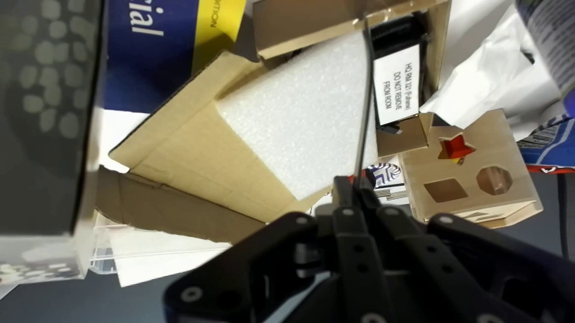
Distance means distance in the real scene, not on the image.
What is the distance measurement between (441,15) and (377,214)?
0.154 meters

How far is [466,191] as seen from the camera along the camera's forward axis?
0.415 m

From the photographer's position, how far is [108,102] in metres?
0.240

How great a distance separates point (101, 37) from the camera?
112 millimetres

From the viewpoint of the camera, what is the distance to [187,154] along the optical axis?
9.72 inches

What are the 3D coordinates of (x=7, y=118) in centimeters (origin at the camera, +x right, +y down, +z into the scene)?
(-7.1, -1.1, 8.3)

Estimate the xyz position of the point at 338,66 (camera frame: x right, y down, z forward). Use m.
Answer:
(0.033, -0.066, 0.225)

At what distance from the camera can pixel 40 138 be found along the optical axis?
0.279ft

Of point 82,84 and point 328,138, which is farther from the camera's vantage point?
point 328,138

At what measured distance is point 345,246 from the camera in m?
0.098

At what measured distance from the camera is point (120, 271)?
0.568 metres

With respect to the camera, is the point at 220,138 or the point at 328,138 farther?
the point at 328,138

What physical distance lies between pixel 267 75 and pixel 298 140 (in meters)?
0.083

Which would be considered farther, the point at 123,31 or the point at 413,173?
the point at 413,173

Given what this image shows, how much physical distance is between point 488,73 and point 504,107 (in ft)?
0.611

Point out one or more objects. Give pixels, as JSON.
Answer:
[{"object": "cake spatula", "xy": [362, 144]}]

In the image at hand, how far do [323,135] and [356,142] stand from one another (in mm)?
54

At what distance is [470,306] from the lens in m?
0.073
